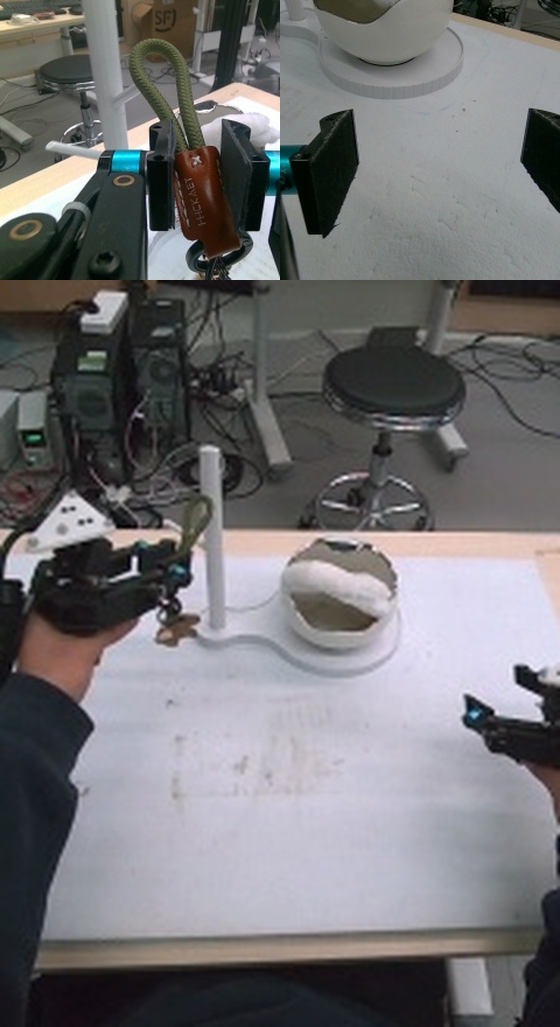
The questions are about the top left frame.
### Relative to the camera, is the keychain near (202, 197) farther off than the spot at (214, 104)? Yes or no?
no

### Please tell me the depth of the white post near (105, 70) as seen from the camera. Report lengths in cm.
It's about 17.8 cm away.

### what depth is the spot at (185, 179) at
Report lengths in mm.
Roughly 90 mm.

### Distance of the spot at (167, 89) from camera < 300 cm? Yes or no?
yes

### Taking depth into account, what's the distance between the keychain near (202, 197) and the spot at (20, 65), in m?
It's about 1.813 m.

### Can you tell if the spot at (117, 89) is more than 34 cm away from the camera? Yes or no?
no

